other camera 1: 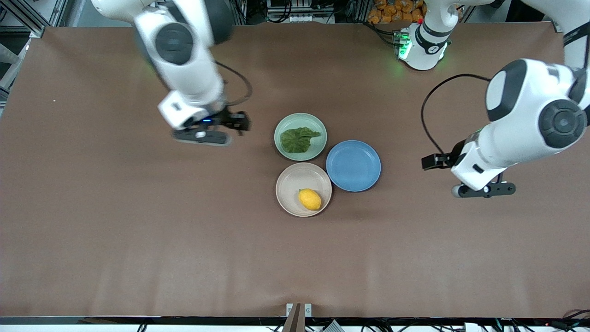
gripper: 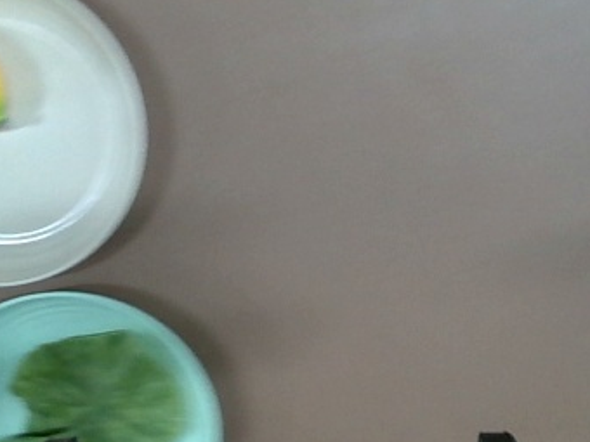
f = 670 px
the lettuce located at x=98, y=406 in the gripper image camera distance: 46.3 cm
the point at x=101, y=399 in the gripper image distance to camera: 46.3 cm
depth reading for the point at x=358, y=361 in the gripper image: 46.5 cm
